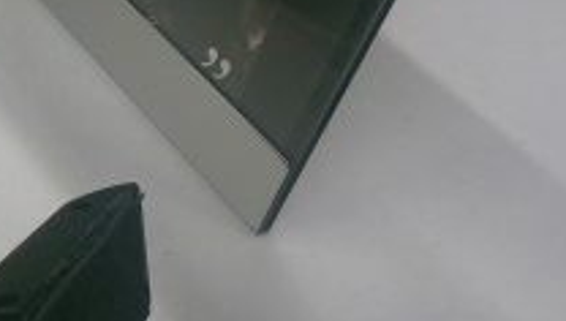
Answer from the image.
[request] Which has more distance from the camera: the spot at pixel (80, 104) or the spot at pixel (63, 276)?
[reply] The spot at pixel (80, 104).
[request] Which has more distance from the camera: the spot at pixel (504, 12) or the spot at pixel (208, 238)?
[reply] The spot at pixel (504, 12).
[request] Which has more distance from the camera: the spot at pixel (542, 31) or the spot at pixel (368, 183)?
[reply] The spot at pixel (542, 31).
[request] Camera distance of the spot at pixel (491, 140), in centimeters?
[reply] 21.9 cm.
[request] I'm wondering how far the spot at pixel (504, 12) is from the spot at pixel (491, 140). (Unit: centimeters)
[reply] 8.8 cm.
